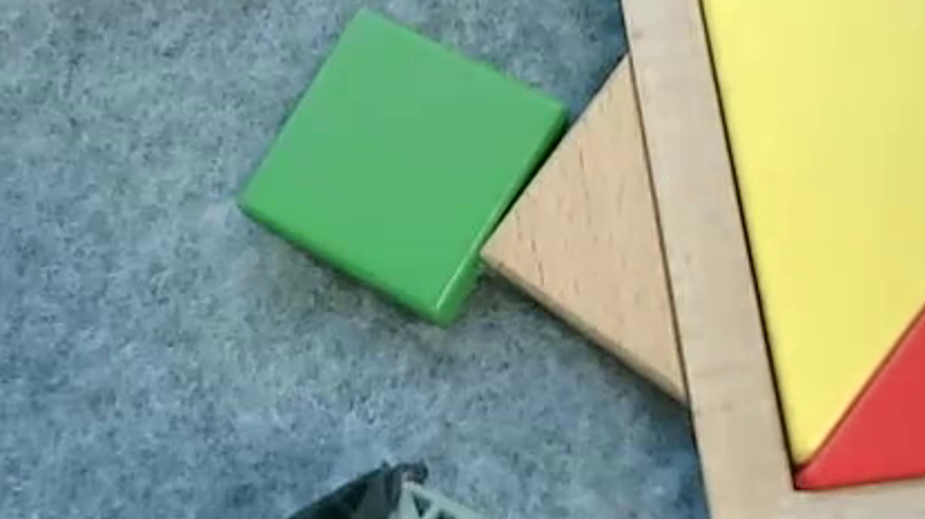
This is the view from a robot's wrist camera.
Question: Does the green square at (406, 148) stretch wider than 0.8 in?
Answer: Yes

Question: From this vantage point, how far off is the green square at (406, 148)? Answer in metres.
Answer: The green square at (406, 148) sits about 0.145 m away.

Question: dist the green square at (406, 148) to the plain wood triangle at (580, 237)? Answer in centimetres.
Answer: I'd say 2.8 cm.

